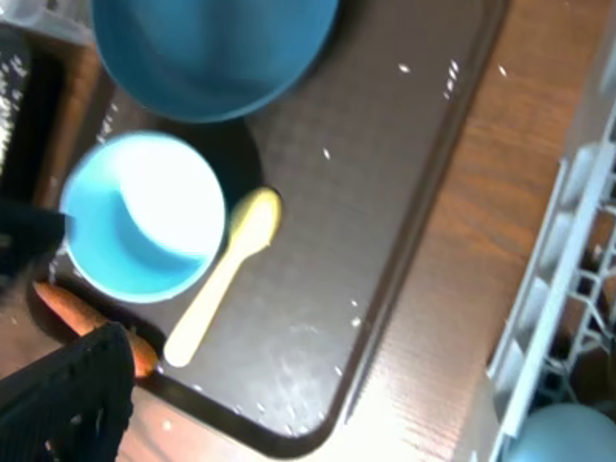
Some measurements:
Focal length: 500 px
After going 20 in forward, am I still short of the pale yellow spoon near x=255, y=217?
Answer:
no
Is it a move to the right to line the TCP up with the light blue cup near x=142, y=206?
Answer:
no
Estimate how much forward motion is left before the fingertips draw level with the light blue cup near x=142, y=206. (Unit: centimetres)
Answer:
Approx. 28.3 cm.
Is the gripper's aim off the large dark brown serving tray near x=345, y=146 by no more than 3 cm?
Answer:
no
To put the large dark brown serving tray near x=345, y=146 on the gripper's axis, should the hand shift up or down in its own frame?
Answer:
It's down.
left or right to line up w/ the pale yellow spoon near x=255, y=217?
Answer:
I'm going with left.
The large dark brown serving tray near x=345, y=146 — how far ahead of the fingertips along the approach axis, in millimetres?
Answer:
287 mm in the pointing direction.
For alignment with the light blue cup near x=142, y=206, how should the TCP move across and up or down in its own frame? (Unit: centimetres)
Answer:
The alignment correction needed for the light blue cup near x=142, y=206 in the gripper frame is 17.8 cm to the left and 11.3 cm down.
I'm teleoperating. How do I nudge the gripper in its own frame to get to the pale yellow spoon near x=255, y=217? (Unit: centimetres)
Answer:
The gripper should go 8.5 cm to the left, 11.5 cm down and 26.9 cm forward.
